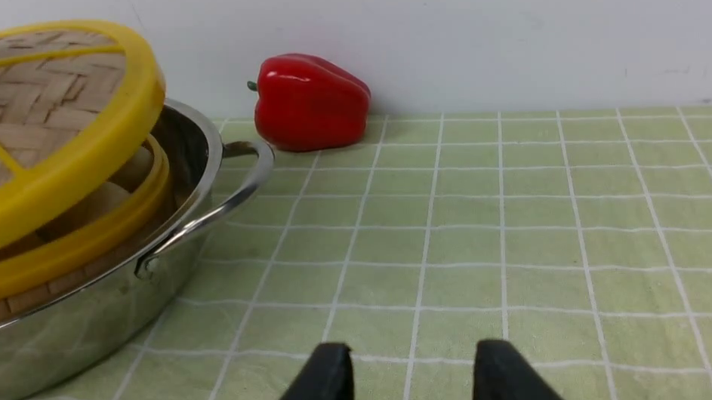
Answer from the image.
Q1. Find the real distance, not the image one, between the spot at (602, 203) and the spot at (605, 55). A rough figure will do. Reply in plain English.
A1. 0.15 m

Q2. What's the straight distance from the spot at (548, 324) over to the spot at (653, 336)? A rough figure will do. Reply in plain English.
A2. Roughly 0.05 m in a straight line.

Q3. What's the distance from my viewpoint to the spot at (548, 324)? A rough figure will do. Reply in plain English.
A3. About 0.35 m from the camera.

